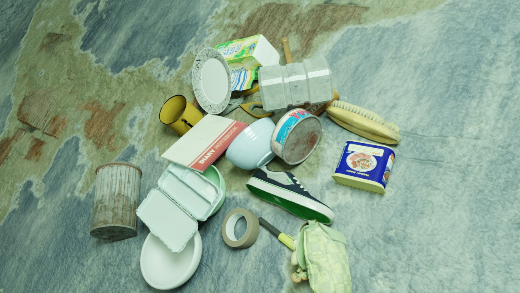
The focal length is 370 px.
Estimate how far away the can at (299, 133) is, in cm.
88.6
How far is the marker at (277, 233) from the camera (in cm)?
86.4
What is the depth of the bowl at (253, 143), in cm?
92.7
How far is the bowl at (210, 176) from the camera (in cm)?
97.3
